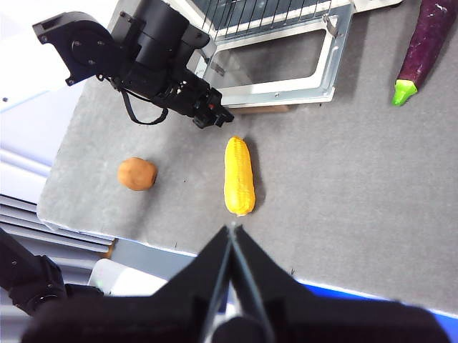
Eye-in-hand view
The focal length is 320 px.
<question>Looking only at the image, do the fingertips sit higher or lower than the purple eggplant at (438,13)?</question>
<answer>The fingertips are lower in the image.</answer>
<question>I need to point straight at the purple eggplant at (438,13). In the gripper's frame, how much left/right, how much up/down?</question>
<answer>You'd move 25.0 centimeters to the right and 10.9 centimeters up.</answer>
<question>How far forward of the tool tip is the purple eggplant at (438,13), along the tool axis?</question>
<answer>32.1 centimeters along the approach axis.</answer>
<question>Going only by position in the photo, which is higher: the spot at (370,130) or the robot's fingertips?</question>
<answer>The spot at (370,130) is higher in the photo.</answer>
